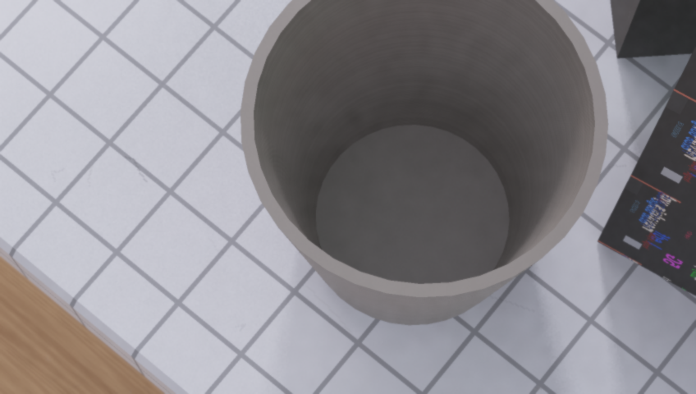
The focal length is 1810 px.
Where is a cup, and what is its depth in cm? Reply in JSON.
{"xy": [423, 144], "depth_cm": 49.2}
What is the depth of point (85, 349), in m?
1.345
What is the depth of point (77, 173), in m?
0.494
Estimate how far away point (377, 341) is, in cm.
48.1
